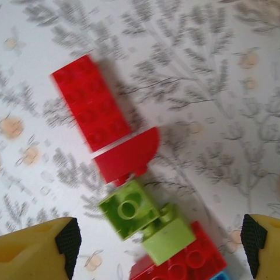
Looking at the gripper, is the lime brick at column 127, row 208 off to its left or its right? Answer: Left, that's it.
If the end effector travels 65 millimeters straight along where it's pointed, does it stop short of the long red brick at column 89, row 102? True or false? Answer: true
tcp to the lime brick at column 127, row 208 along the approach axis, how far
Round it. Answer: 0.06 meters more.
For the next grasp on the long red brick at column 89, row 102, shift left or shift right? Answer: I'd say left.
